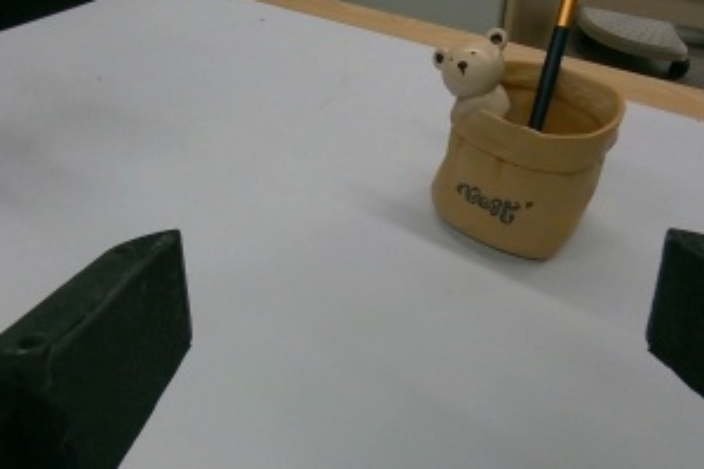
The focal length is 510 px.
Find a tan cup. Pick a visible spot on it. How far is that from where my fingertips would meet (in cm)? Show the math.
Where the fingertips would meet: at (412, 247), depth ≈ 11.2 cm
Tan cup: at (517, 177), depth ≈ 23.1 cm
Ahead = object depth − fingertip depth = 23.1 − 11.2 = 11.9 cm
Right of the fingertips ≈ 5.7 cm
Down from the fingertips ≈ -2.5 cm
Distance = √(ahead² + right² + down²) = √(11.9² + 5.7² + (-2.5)²) = 13.4 cm
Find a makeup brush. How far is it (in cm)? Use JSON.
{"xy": [547, 83], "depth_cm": 24.2}
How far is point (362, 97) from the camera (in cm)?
39.6
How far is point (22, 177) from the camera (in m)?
0.326
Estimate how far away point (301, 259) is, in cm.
26.7
